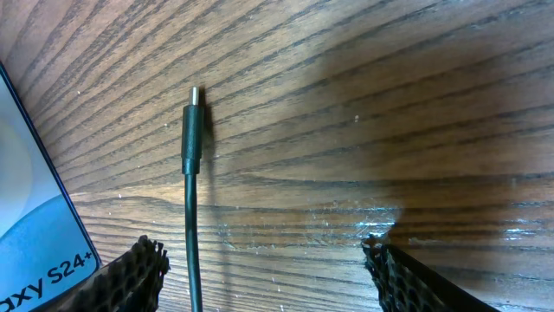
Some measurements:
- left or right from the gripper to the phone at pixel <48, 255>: left
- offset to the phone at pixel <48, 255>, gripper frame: left by 137 mm, down by 54 mm, forward by 55 mm
